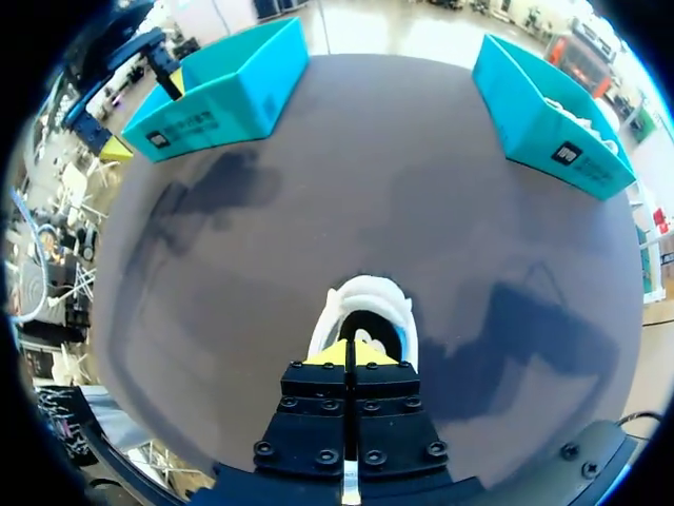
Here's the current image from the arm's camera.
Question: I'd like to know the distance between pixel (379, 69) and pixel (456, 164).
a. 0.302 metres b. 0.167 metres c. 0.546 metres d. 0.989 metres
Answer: a

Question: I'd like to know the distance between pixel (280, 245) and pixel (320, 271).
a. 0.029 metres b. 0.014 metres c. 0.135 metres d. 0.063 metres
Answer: d

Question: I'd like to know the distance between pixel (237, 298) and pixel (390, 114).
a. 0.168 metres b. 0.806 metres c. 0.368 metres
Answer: c

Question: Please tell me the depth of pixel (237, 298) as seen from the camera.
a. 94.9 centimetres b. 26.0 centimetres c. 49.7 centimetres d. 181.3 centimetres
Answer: b

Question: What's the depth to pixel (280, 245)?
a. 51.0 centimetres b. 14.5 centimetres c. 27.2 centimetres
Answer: c

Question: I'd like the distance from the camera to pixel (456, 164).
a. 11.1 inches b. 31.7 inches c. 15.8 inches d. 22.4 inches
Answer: a

